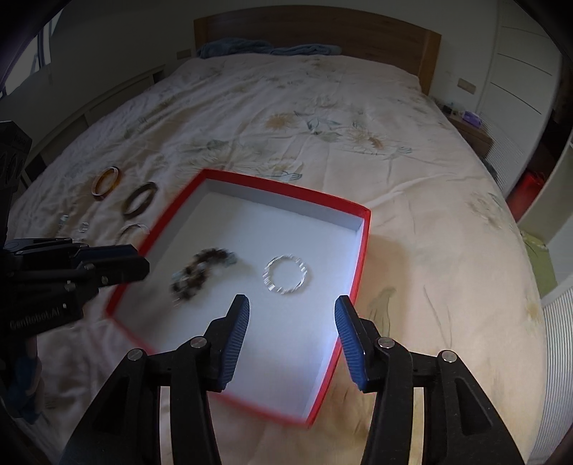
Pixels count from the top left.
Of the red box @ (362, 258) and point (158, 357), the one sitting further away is the red box @ (362, 258).
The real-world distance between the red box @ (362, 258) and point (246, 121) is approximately 395 mm.
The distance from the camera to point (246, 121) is 418 mm.
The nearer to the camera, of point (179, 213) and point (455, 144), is point (179, 213).
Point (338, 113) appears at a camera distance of 464 mm.
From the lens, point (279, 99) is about 516 mm away.
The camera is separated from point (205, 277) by 207 mm.
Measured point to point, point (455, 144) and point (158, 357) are 697 mm apart.
